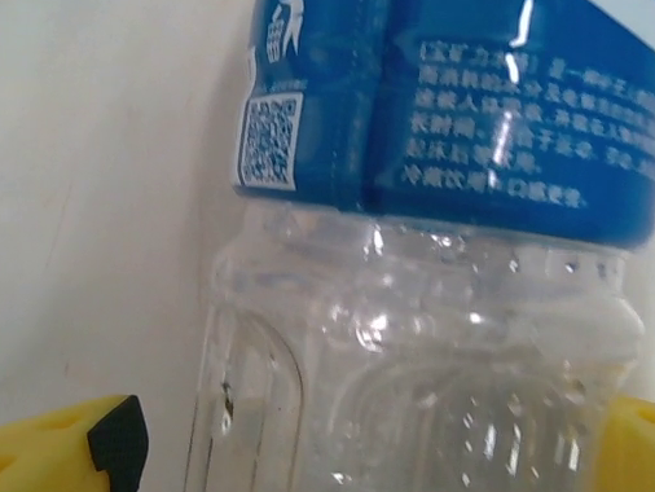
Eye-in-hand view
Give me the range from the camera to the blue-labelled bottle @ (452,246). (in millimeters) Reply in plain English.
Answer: Approximately 92 millimeters.
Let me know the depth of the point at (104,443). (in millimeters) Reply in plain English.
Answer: I'd estimate 84 millimeters.
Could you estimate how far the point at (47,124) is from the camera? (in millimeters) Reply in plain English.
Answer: Approximately 143 millimeters.
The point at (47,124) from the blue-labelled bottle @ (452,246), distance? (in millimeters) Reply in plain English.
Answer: About 117 millimeters.
